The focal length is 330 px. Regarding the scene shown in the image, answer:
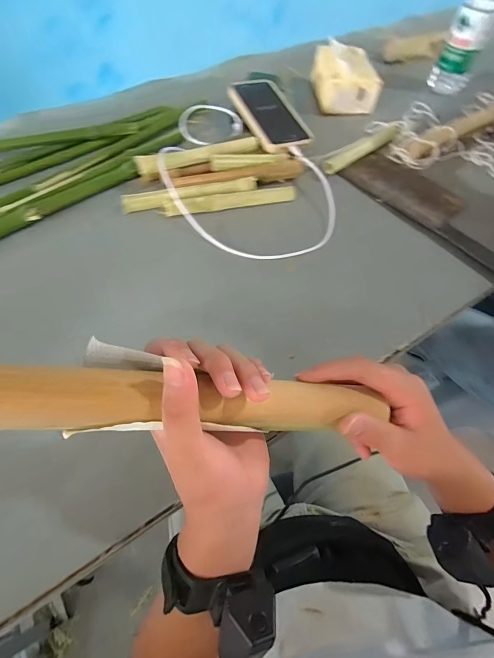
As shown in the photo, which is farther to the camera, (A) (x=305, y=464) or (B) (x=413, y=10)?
(B) (x=413, y=10)

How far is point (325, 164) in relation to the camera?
1.627 feet

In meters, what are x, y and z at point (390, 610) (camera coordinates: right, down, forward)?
(0.138, 0.273, 0.321)

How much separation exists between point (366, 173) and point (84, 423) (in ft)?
1.714

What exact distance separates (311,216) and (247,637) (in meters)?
0.445

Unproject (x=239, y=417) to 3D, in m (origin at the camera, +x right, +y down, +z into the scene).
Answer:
(-0.005, 0.058, 0.217)

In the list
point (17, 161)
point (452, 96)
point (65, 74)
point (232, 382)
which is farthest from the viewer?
point (65, 74)

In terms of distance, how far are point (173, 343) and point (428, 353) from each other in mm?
734

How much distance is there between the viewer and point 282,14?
45.43 inches

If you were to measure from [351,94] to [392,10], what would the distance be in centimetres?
151.7

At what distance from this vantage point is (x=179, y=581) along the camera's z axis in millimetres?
234

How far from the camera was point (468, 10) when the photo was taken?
56.6 centimetres

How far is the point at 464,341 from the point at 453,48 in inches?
21.93

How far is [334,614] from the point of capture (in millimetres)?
324

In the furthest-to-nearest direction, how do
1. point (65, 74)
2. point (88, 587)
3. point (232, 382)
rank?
point (65, 74)
point (88, 587)
point (232, 382)

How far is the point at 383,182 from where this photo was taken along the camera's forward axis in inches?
19.83

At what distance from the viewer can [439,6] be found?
1.473 meters

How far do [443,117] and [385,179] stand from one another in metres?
0.324

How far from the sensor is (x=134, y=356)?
0.210 metres

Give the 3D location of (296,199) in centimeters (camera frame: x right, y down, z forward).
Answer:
(7.2, -18.6, 47.7)

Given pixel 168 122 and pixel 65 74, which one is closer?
pixel 168 122

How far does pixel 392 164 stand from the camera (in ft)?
1.738
